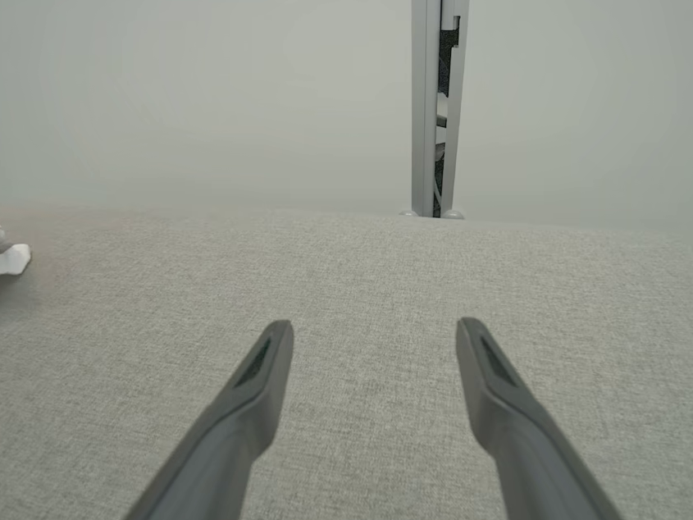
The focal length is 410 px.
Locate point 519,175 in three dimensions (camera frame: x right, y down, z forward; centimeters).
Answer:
(25.0, -12.3, 57.8)

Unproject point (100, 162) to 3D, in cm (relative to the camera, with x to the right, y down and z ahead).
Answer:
(-43.9, -17.3, 74.1)

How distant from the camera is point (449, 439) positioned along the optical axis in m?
0.17

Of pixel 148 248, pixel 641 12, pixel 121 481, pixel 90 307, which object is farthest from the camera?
pixel 641 12

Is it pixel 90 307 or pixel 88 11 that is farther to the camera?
pixel 88 11

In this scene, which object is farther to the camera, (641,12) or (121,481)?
(641,12)

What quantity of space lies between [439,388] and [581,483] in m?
0.13

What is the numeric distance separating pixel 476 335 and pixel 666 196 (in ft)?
2.00

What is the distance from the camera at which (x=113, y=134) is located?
2.311 feet

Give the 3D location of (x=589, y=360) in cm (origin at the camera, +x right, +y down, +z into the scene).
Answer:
(12.4, 5.1, 20.0)

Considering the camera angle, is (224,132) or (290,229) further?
(224,132)

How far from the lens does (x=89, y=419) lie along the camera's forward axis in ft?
0.62

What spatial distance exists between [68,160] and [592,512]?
91.4cm

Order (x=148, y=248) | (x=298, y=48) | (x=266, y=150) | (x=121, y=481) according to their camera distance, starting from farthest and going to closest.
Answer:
(x=266, y=150), (x=298, y=48), (x=148, y=248), (x=121, y=481)

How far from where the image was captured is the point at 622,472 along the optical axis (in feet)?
0.50

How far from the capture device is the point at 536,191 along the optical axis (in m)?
0.58

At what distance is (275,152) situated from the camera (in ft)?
2.13

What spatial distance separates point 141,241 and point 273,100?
348 millimetres

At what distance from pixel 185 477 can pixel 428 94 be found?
0.57m

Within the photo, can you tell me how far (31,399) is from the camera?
20.2cm

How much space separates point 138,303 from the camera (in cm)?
26.4

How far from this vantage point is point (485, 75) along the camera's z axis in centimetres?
52.5

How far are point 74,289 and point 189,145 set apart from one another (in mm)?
449
